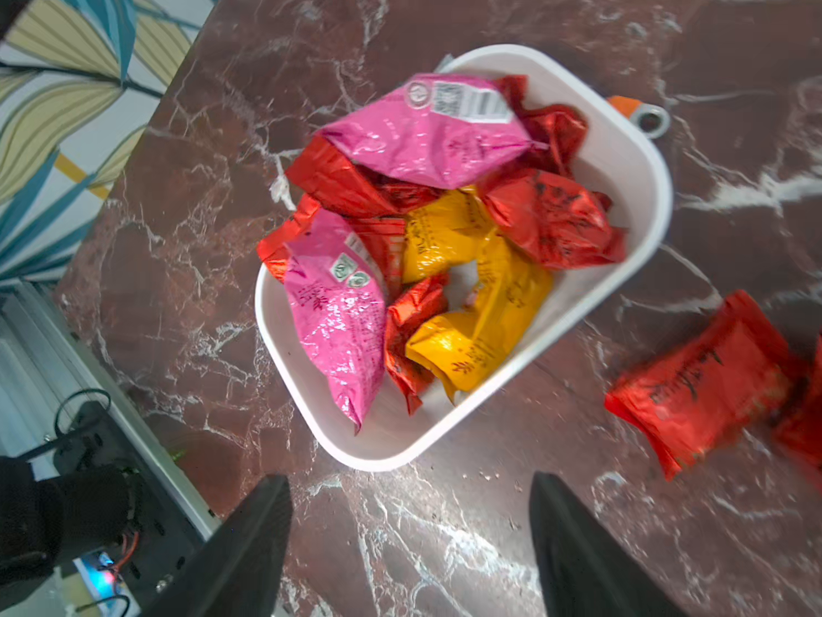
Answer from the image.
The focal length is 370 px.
What is the remaining forward travel for the fingers to reach the storage box at pixel (653, 200)? Tell me briefly.
=> 12.8 cm along the approach axis.
Which way in the onboard image, up or down, gets the tool pointing at the top pink sachet at pixel (426, 131)? Answer in a sentence.
=> The gripper should go up.
In the wrist-mounted camera's frame, is an up or a down shift needed to point at the storage box at pixel (653, 200)? Answer in a sentence.
=> Go up.
How far forward is the top pink sachet at pixel (426, 131), measured from the fingertips along where the gripper points? Tell me briefly.
=> Still 15.7 cm.
Operator check: the storage box at pixel (653, 200) left or right of TCP? Tell me briefly.
=> My answer: right.
